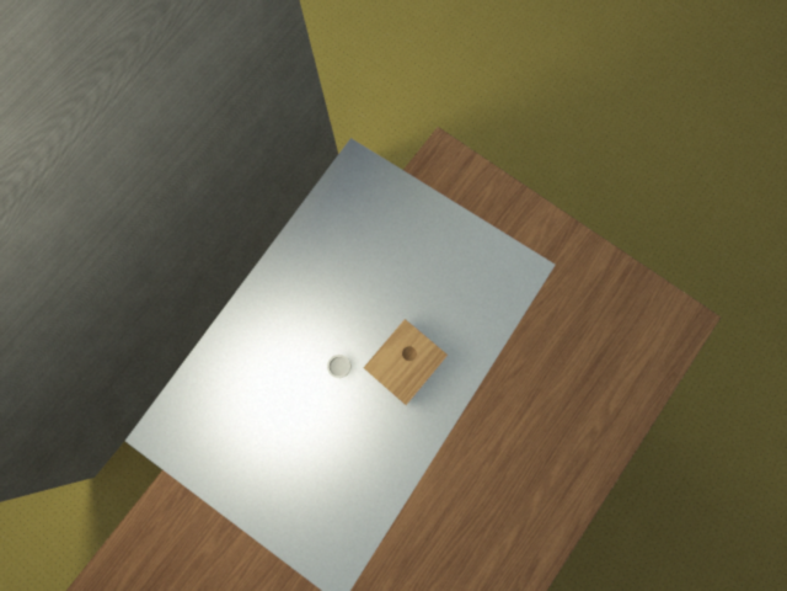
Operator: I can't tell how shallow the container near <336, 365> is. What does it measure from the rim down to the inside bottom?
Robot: 1.2 cm
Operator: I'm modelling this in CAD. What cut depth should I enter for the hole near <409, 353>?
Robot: 1.5 cm
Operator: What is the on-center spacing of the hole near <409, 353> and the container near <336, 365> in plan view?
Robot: 11.2 cm
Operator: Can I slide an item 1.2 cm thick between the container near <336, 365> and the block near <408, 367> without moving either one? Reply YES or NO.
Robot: YES
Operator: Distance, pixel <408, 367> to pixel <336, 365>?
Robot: 13.0 cm
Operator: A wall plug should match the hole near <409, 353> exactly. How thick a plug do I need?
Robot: 2.2 cm
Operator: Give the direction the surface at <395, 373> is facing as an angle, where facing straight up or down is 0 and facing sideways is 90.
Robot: 0°
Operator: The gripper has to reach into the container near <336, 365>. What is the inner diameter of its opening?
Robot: 3.0 cm
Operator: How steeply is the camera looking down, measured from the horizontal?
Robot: 79°
